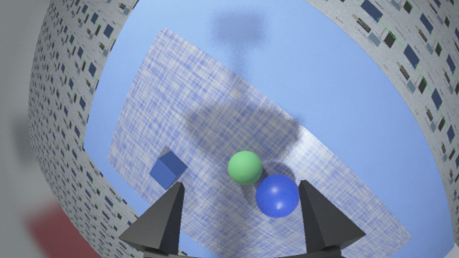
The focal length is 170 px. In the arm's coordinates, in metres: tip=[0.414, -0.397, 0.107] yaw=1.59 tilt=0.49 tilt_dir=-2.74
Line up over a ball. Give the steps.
Ball: at (245, 167)
Spot straight below the gripper: (257, 141)
Error right in the picture ≈ -0.009 m
Error up in the picture ≈ -0.020 m
Picture right, in the arm's axes = (cos(yaw), sin(yaw)) = (cos(1.59), sin(1.59)) = (-0.019, 1.000)
Picture up, in the arm's axes = (-sin(yaw), cos(yaw)) = (-1.000, -0.019)
Move = error right × picture right + error up × picture up = -0.009 × (-0.019, 1.000) + (-0.020) × (-1.000, -0.019) = (0.020, -0.009) m
Goal = tip + move = (0.414, -0.397) + (0.020, -0.009) = (0.434, -0.406) m
Length of the move = √(0.020² + (-0.009)²) = 0.022 m
Lined up already (within 0.02 m)? 0.022 ≥ 0.02, so no
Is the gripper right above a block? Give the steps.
Block: at (167, 170)
Spot straight below the gripper: (257, 141)
Error right in the picture ≈ -0.117 m
Error up in the picture ≈ -0.037 m
Picture right, in the arm's axes = (cos(yaw), sin(yaw)) = (cos(1.59), sin(1.59)) = (-0.019, 1.000)
Picture up, in the arm's axes = (-sin(yaw), cos(yaw)) = (-1.000, -0.019)
Move = error right × picture right + error up × picture up = -0.117 × (-0.019, 1.000) + (-0.037) × (-1.000, -0.019) = (0.039, -0.116) m
Goal = tip + move = (0.414, -0.397) + (0.039, -0.116) = (0.453, -0.513) m
Length of the move = √(0.039² + (-0.116)²) = 0.122 m
Lined up (within 0.02 m)? 0.122 ≥ 0.02, so no
